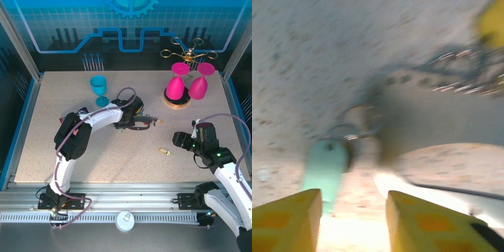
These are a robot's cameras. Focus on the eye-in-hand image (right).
> hmm, the pale mint tag at pixel [325, 168]... left of my hand or right?
Left
> how far is the pale mint tag at pixel [325, 168] in front of gripper along the direction its pointing
No need to be exact.
30 mm
